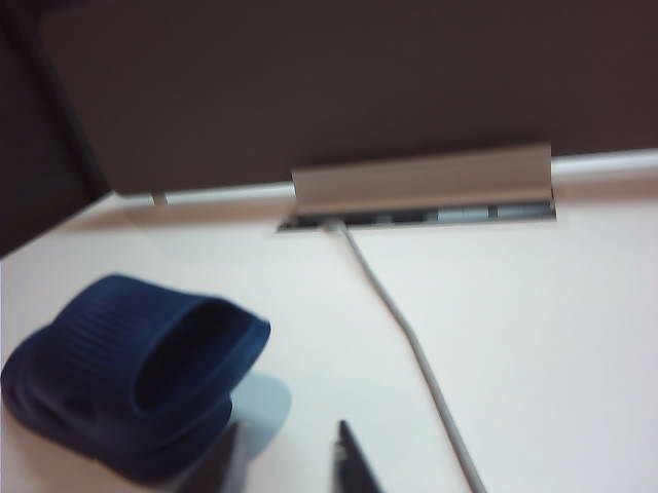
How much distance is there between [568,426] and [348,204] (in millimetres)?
468

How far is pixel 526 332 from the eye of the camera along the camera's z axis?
1.263 ft

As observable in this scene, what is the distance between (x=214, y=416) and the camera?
1.127 feet

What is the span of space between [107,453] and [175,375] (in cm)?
8.0

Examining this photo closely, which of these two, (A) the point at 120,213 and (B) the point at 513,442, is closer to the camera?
(B) the point at 513,442

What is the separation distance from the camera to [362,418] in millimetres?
341

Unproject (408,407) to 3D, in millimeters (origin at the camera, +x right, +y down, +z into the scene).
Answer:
(54, 119, 342)

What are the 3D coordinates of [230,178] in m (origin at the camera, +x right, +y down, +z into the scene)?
(-0.182, -0.117, 0.816)

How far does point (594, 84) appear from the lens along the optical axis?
56.2 cm

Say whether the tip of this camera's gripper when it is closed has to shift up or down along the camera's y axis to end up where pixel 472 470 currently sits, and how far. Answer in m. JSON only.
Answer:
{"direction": "down", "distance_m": 0.099}

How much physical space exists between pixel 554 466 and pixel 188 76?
2.305 ft

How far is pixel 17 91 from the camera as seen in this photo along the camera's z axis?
306.4 cm

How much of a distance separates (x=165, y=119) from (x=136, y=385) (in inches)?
23.96

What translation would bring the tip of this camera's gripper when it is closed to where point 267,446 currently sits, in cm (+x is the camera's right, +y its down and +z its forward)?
(-3.9, 10.7, 24.1)

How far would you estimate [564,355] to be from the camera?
35.4 centimetres

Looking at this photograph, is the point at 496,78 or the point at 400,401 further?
the point at 496,78

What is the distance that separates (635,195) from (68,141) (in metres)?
3.602

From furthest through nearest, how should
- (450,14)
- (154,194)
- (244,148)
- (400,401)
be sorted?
1. (154,194)
2. (244,148)
3. (450,14)
4. (400,401)

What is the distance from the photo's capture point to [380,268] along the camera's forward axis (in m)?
0.526

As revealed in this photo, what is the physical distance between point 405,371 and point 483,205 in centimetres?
31.4

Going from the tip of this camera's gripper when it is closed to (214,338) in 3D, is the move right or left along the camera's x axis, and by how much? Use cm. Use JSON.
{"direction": "left", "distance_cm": 7.8}

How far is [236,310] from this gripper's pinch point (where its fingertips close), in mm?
247

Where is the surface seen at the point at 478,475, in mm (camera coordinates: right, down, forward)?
(86, 137, 280)

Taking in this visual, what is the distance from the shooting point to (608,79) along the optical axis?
555 millimetres

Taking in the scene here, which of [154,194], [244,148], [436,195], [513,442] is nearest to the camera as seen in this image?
[513,442]

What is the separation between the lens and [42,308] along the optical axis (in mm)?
612

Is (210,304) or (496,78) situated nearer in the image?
(210,304)
